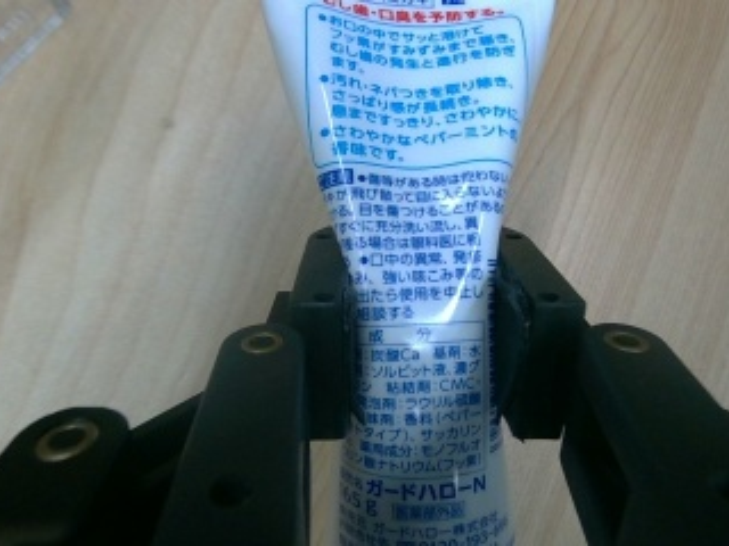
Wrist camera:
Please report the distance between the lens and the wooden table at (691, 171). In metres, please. Depth: 0.153 metres.
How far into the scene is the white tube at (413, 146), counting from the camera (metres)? Roughly 0.087 metres.
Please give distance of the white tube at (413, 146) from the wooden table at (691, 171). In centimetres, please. The distance is about 11.6 centimetres.
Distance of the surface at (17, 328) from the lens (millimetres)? That's 138 millimetres.
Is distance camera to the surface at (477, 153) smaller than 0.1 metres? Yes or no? Yes
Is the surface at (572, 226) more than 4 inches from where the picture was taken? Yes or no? Yes
